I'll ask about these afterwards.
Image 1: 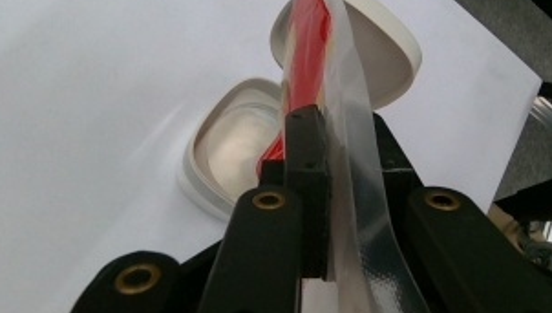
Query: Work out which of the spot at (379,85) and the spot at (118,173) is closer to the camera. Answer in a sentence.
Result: The spot at (379,85) sits closer.
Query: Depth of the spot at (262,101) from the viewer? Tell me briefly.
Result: 9.8 inches.
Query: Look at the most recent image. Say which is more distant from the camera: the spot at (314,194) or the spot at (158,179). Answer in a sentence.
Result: It would be the spot at (158,179).
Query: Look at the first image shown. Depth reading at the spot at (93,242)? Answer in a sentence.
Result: Its depth is about 11.3 inches.
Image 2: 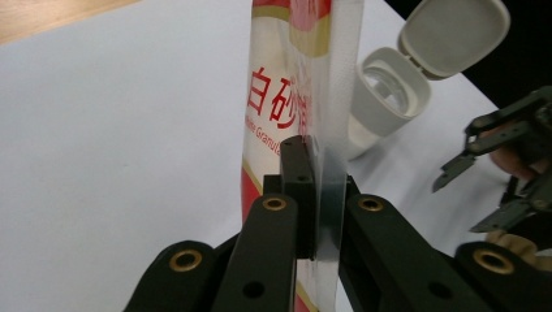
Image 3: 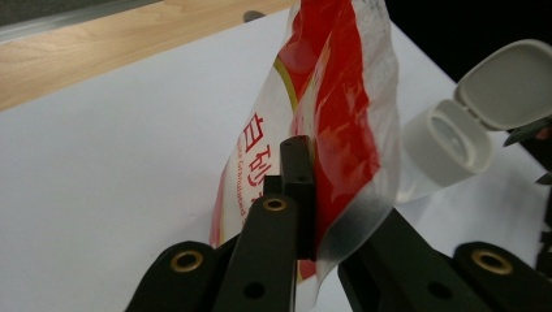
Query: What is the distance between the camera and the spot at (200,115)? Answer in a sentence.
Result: It's 11.4 inches away.
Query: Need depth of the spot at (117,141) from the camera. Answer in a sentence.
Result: The spot at (117,141) sits about 9.7 inches away.
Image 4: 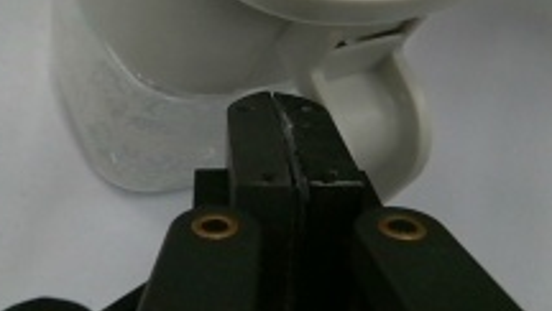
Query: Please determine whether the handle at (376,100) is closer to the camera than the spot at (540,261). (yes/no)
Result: Yes
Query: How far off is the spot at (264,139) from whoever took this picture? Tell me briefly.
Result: 3.8 inches from the camera.
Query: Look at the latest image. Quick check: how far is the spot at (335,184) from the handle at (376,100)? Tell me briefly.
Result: Approximately 1.0 inches.
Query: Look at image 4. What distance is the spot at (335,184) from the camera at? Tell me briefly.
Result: Roughly 3.3 inches.
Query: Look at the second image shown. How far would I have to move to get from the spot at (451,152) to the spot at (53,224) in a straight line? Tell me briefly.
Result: Somewhere around 18.5 inches.
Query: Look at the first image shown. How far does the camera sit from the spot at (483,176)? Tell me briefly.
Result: 15.5 inches from the camera.
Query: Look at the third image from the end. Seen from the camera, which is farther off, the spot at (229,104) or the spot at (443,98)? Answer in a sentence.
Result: The spot at (443,98) lies farther out.
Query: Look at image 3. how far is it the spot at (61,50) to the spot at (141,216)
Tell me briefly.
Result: Roughly 7.8 inches.
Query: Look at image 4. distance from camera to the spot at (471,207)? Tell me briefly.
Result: About 8.7 inches from the camera.
